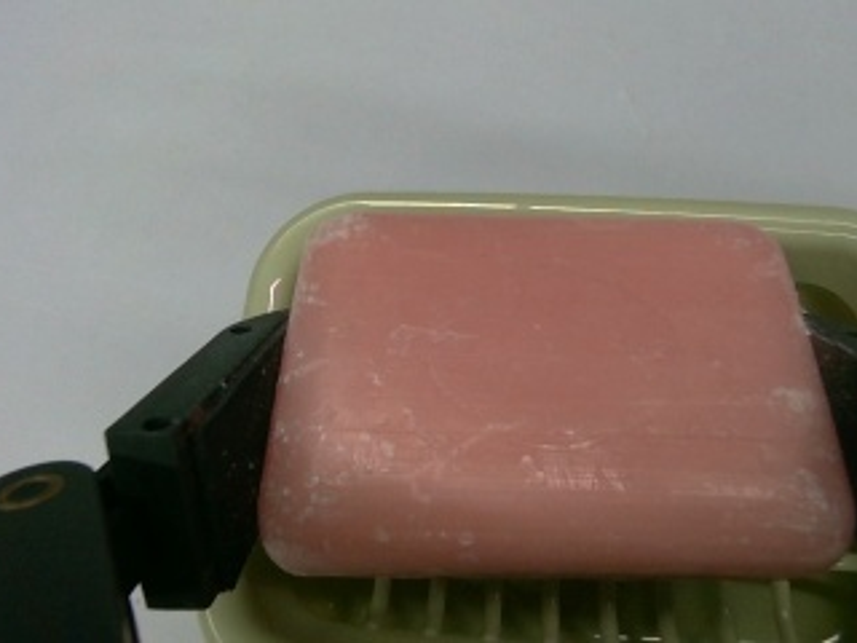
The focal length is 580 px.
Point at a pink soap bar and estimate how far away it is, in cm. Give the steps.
Position in the image: (550, 413)
Opposite edges: (279, 395), (823, 395)
Span in the image = 823 − 279 = 544 px
Actual span ≈ 7.0 cm
Depth = focal length × actual span ÷ span in the image = 580 × 7.0 ÷ 544 = 7.5 cm
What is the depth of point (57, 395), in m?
0.134
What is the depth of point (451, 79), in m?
0.154
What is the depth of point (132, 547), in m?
0.065
